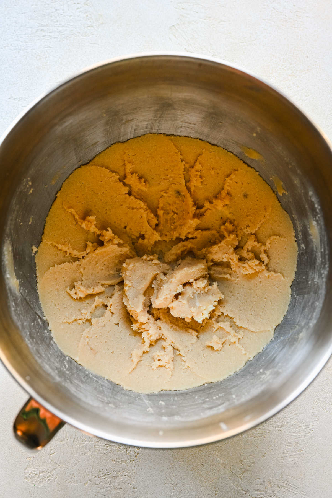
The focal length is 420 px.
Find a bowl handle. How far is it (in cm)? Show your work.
Position in the image: (36, 425)
Endpoints: (32, 398), (38, 449)
Span in the image = sqrt((38 - 32)^2 + (449 - 398)^2) = 51 px
Actual span: about 3.2 cm
Depth = focal length * actual span / span in the image = 420 * 3.2 / 51 = 26.4 cm
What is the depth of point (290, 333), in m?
0.308
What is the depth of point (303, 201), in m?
0.307
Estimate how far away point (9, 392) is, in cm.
34.1
